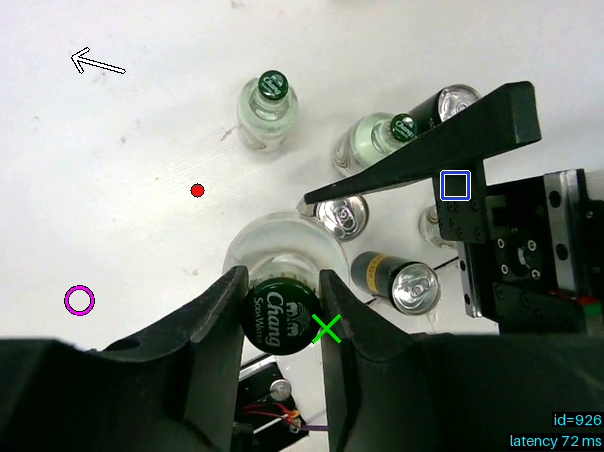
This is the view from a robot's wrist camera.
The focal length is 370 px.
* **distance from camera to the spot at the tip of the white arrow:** 45.7 centimetres
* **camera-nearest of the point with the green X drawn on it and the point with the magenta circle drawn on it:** the point with the green X drawn on it
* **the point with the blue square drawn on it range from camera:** 18.5 centimetres
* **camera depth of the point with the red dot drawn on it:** 48.2 centimetres
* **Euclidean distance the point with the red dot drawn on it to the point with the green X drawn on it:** 40.9 centimetres
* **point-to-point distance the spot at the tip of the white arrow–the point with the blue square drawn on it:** 49.2 centimetres
